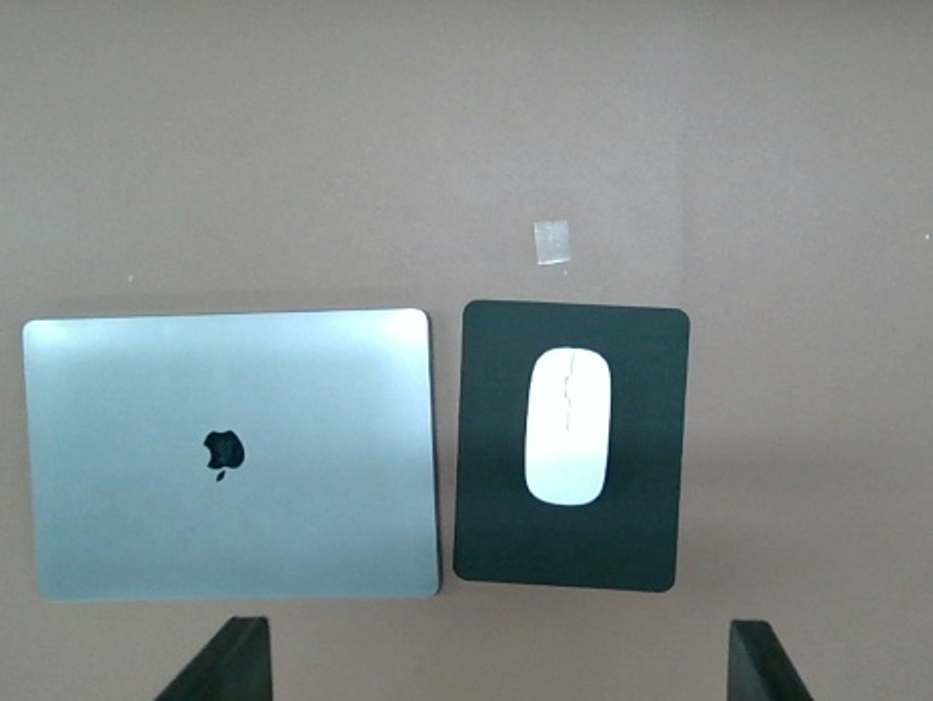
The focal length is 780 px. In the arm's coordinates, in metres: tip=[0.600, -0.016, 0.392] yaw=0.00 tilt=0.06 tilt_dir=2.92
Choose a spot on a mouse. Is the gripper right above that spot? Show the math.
Mouse: pixel (569, 401)
Spot straight below the gripper: (570, 389)
Gap right in the picture ~ 0.000 m
Gap up in the picture ~ -0.009 m
Picture right, in the arm's axes = (cos(yaw), sin(yaw)) = (cos(0.00), sin(0.00)) = (1.000, 0.000)
Picture up, in the arm's axes = (-sin(yaw), cos(yaw)) = (0.000, 1.000)
Move = gap right * picture right + gap up * picture up = 0.000 * (1.000, 0.000) + (-0.009) * (0.000, 1.000) = (0.000, -0.009) m
New position = tip + move = (0.600, -0.016) + (0.000, -0.009) = (0.600, -0.025) m
Length of the move = sqrt(0.000**2 + (-0.009)**2) = 0.009 m
Lined up (within 0.02 m)? 0.009 < 0.02, so yes
